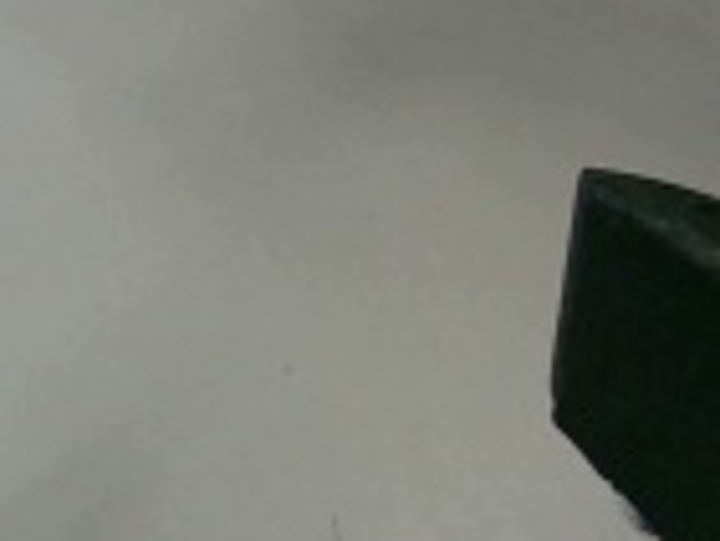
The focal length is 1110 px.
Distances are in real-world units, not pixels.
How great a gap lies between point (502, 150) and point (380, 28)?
4.2 centimetres

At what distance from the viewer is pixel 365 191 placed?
0.232 meters

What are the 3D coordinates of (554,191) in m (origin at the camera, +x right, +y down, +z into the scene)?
(0.040, -0.018, 0.255)

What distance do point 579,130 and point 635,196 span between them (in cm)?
17.9

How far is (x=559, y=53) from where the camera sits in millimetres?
292

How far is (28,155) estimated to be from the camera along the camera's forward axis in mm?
203

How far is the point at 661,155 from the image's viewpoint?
10.99 inches

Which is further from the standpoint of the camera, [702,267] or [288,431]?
[288,431]

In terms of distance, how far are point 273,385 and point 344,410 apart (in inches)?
0.51

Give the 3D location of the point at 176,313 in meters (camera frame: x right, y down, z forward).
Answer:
(-0.032, 0.008, 0.193)

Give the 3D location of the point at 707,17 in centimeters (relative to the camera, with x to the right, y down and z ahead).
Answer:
(9.3, -7.0, 33.0)

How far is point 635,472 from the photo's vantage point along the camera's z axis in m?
0.100

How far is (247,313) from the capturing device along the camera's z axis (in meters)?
0.200

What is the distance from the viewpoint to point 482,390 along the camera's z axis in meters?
0.211

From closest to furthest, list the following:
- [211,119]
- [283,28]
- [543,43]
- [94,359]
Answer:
[94,359], [211,119], [283,28], [543,43]

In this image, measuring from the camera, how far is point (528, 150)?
0.857 feet

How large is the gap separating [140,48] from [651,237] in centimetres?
16.1

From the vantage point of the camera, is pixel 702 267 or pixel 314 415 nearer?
pixel 702 267

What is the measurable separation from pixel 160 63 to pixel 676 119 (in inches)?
5.12

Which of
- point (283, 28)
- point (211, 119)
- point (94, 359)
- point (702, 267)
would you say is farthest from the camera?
point (283, 28)

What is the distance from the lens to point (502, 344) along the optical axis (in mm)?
220

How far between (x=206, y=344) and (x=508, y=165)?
92 millimetres

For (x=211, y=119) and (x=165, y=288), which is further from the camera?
(x=211, y=119)
